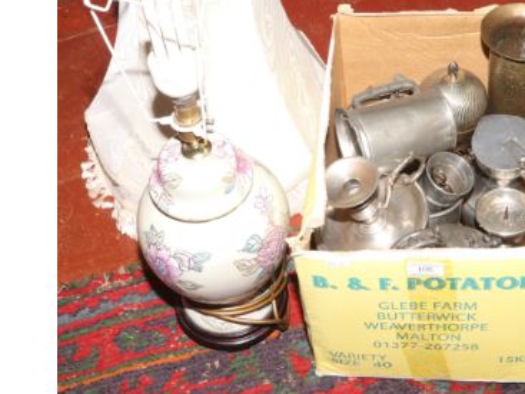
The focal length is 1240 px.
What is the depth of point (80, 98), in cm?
178.8
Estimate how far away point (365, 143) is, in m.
1.428
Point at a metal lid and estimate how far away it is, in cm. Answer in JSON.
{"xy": [504, 145], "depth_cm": 142.9}
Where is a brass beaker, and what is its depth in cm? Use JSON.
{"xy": [519, 56], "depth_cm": 152.0}
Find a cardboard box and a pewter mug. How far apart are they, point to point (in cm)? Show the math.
Cardboard box: at (432, 284), depth ≈ 127.3 cm
Pewter mug: at (395, 123), depth ≈ 143.5 cm
Difference in the image plane ≈ 17.1 cm
Depth difference = 143.5 − 127.3 = 16.2 cm
Total distance = √(difference in the image plane² + depth difference²) = √(17.1² + 16.2²) = 23.6 cm
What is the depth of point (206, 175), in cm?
122.7
